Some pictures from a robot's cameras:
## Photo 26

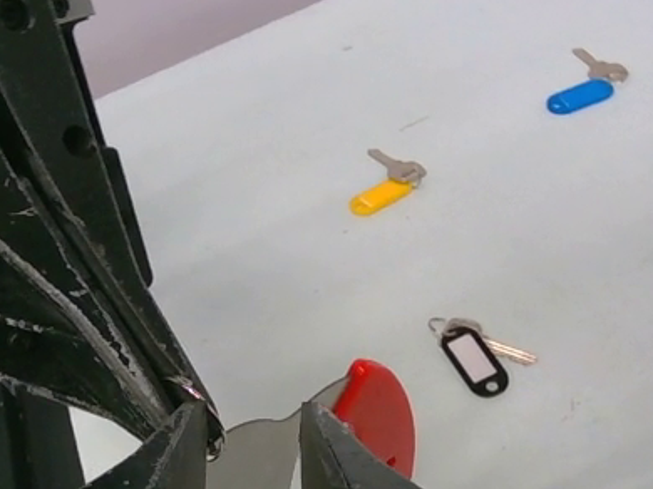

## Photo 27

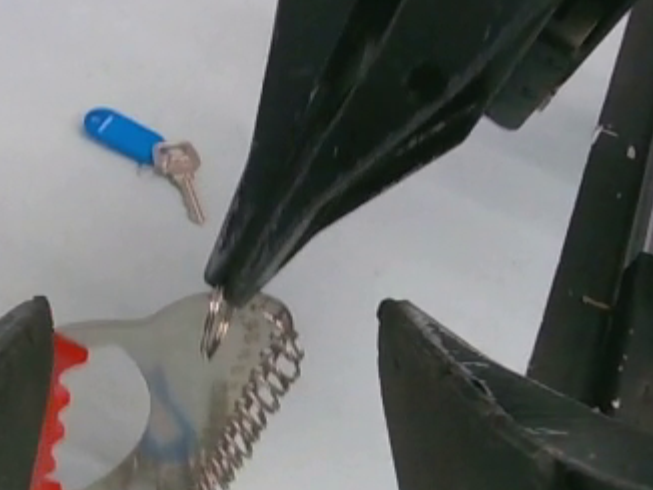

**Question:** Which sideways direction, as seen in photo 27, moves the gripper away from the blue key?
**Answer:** right

